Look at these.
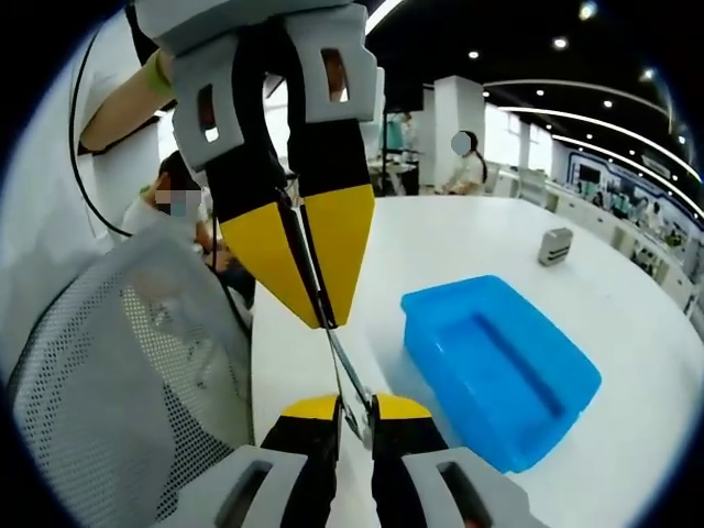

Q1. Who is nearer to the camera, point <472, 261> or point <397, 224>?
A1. point <472, 261>

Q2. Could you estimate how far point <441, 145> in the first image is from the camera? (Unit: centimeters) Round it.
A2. 344

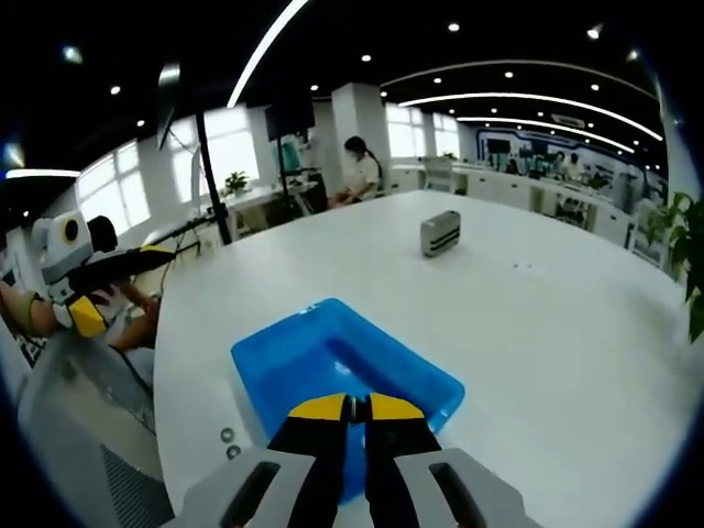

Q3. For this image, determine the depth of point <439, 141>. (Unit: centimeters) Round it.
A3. 533

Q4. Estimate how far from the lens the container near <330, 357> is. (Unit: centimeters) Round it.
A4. 24

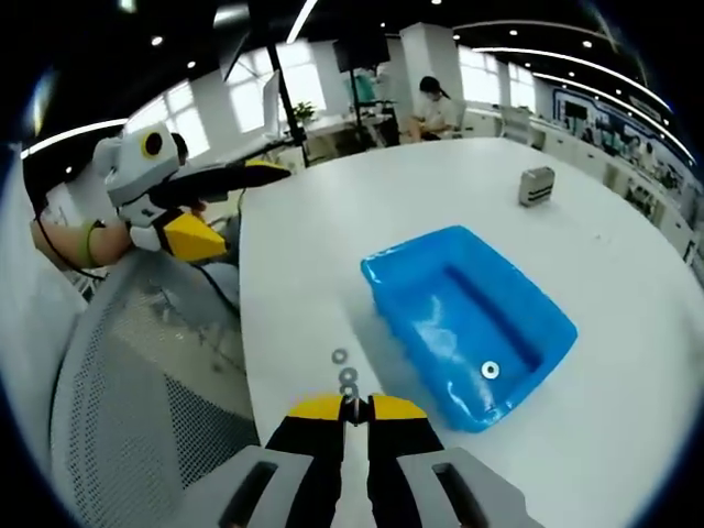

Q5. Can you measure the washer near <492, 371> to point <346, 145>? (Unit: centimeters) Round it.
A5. 285

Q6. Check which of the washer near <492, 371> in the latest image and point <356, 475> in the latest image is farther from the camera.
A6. washer near <492, 371> in the latest image

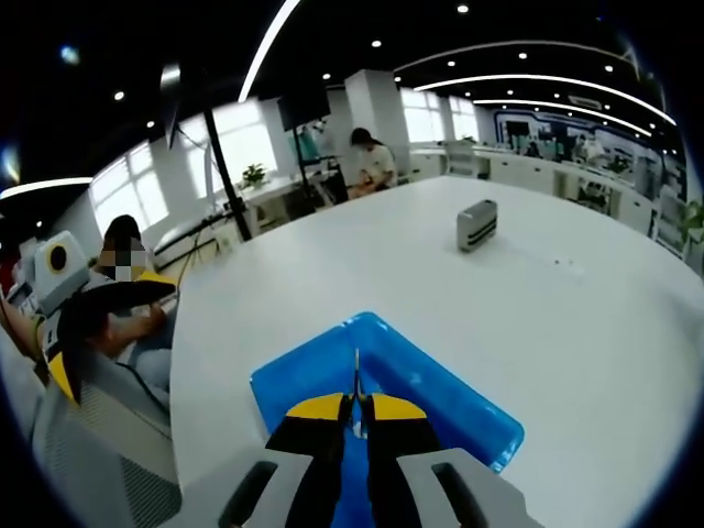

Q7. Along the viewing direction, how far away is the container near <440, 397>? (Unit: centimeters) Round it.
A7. 15

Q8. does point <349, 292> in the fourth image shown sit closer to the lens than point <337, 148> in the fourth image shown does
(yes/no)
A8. Yes.

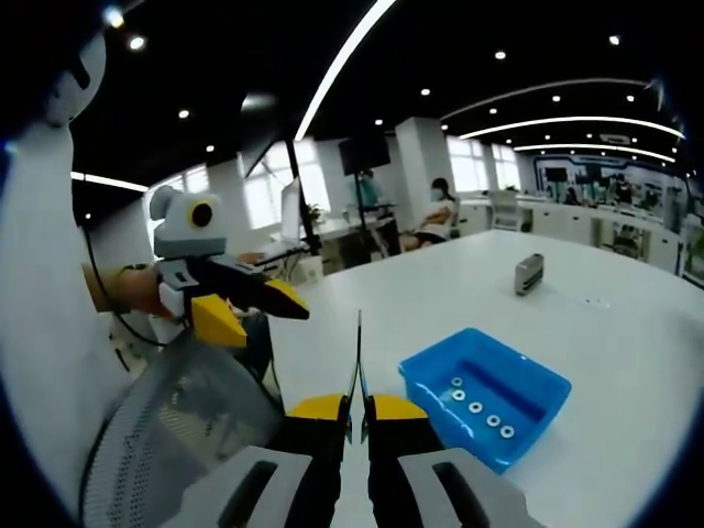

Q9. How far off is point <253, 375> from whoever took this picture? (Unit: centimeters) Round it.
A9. 28

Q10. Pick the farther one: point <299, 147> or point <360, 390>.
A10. point <299, 147>

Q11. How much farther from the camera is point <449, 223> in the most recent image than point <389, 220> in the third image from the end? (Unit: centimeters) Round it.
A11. 194

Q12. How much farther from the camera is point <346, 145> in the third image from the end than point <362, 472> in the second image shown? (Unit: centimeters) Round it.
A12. 229

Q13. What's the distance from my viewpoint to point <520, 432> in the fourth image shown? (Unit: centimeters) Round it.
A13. 9

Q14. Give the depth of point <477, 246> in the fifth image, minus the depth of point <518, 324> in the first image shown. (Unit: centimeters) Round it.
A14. 64

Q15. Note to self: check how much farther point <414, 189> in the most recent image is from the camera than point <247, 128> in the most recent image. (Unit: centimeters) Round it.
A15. 326

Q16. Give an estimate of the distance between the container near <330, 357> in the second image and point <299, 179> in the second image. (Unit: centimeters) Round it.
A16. 233

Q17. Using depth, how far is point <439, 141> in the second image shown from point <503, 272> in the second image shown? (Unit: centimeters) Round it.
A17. 672

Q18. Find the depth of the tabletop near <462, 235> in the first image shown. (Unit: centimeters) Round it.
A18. 45

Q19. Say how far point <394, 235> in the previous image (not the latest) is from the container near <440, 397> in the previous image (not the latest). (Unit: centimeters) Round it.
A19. 37

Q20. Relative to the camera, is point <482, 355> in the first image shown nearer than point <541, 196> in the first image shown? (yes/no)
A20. Yes.

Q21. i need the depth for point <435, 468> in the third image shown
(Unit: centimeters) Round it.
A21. 5

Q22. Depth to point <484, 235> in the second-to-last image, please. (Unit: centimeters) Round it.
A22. 36

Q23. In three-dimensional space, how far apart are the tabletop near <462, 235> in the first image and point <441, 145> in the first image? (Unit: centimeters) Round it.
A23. 405

